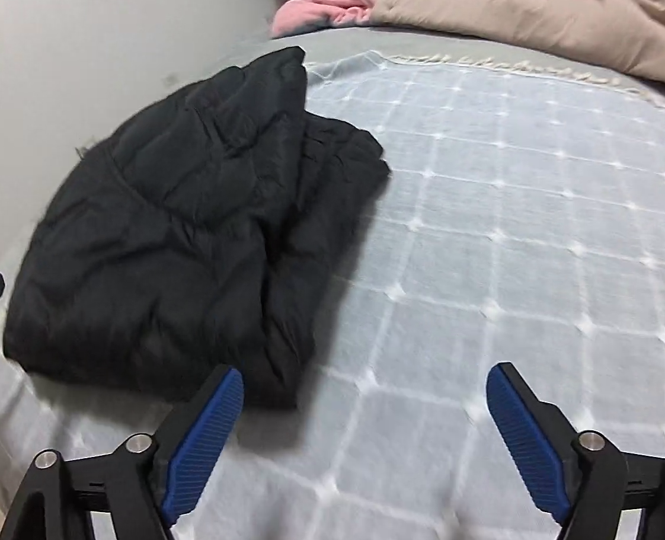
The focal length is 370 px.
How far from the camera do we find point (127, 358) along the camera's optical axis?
0.556 ft

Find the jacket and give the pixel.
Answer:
(186,232)

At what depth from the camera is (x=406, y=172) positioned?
312 mm

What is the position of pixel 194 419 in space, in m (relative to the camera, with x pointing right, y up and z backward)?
(-0.035, -0.038, -0.082)

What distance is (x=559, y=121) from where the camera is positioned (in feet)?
1.117

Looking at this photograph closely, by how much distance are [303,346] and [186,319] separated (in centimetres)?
5.9

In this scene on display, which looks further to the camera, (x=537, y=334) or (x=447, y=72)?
(x=447, y=72)

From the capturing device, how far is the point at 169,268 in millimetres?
189

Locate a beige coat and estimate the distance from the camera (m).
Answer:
[571,12], 0.440 m

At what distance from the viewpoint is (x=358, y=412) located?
0.574ft

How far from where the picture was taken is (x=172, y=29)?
1.167 meters

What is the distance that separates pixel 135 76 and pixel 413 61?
1161mm

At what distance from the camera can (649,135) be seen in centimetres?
30.0

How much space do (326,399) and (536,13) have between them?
2.443 ft

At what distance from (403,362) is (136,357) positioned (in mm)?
145

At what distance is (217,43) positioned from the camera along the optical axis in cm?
142.0

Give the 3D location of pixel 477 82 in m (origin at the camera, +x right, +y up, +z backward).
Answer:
(0.201, 0.268, -0.434)

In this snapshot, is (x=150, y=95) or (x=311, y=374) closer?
(x=311, y=374)
